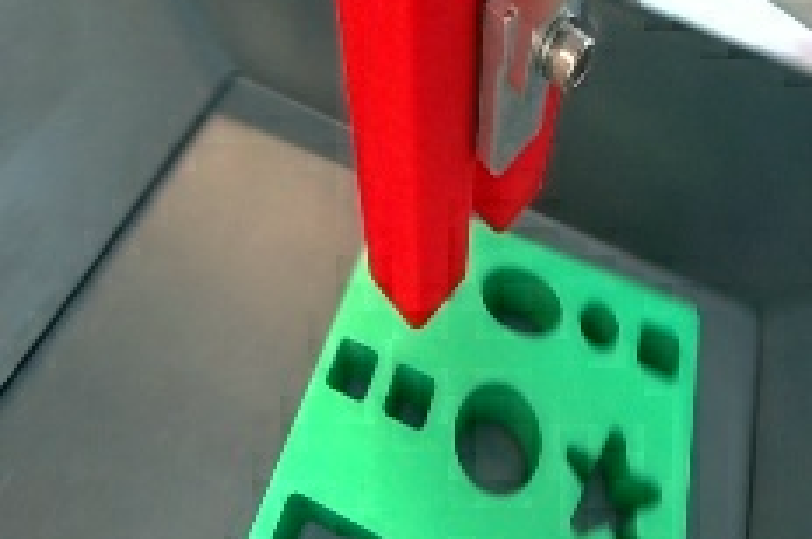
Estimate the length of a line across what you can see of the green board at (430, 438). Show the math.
True size: about 23.7 cm
Opposite edges: (293, 430), (687, 455)
Size in the image = sqrt((687 - 293)^2 + (455 - 430)^2) = 395 px
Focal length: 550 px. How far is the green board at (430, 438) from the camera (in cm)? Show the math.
Depth = focal length * true size / size in the image = 550 * 23.7 / 395 = 33.0 cm
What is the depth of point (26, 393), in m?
0.38
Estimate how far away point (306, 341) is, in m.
0.41
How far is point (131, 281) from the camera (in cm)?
42.5
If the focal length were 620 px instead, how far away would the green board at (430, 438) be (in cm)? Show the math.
Depth = focal length * true size / size in the image = 620 * 23.7 / 395 = 37.2 cm
